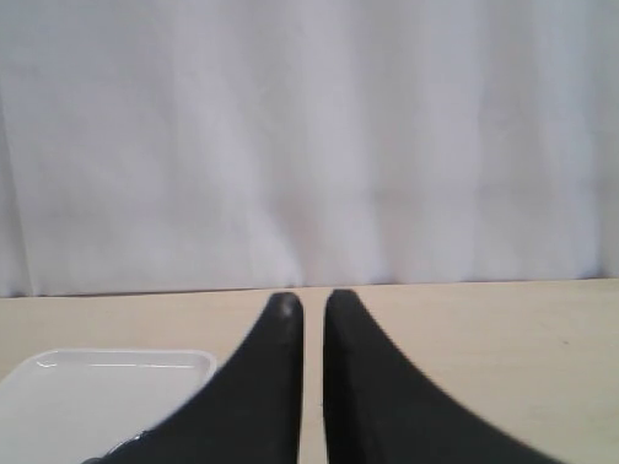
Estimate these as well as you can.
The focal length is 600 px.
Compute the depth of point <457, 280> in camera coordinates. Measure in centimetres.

72.8

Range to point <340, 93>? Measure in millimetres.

649

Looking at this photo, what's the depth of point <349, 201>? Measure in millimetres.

696

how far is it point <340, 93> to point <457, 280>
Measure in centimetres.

26.2

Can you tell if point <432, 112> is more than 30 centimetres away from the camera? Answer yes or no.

yes

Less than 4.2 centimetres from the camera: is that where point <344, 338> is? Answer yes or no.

no

